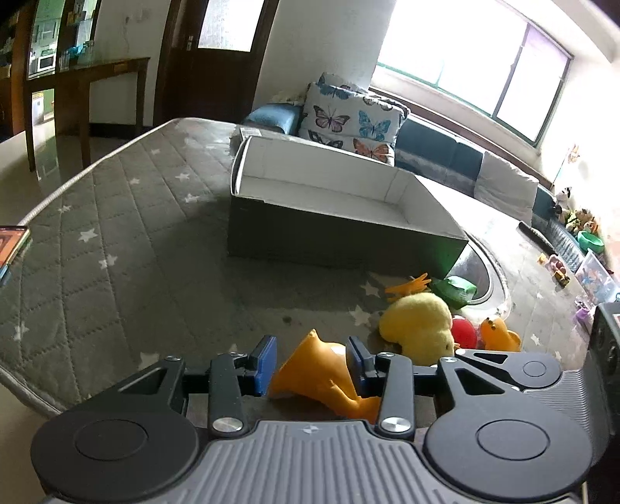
What distance separates pixel (417, 69) from pixel (511, 124) (metres)? Answer in JSON.

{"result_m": 1.19}

Going by depth from the camera, is pixel (417, 69) the nearer one relative to pixel (327, 265)? Answer in JSON.

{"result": false}

Need the farther of pixel (115, 91) and pixel (511, 124) from the camera. Answer in JSON.

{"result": "pixel (511, 124)"}

From this vantage point, how far off is pixel (518, 88) (metres)? Answer in JSON.

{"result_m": 1.97}

Depth difference? pixel (510, 75) vs. pixel (89, 156). In metres, please. Answer in JSON.

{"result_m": 0.49}

